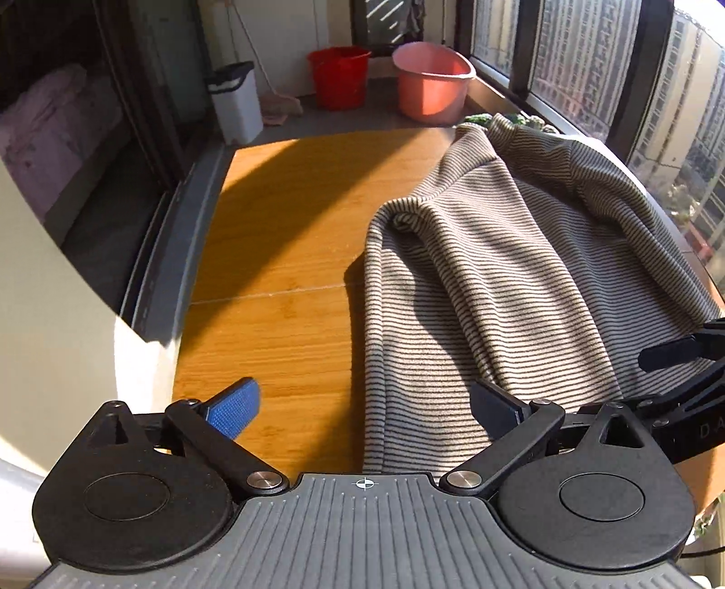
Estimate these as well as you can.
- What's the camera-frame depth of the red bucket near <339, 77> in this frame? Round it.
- 147 cm.
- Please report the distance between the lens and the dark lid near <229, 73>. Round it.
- 119 cm.
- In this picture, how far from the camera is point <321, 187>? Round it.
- 36 cm.
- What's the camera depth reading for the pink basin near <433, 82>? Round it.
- 131 cm.
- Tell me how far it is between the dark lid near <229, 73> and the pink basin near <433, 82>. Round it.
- 93 cm.
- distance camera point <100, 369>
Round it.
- 52 cm.
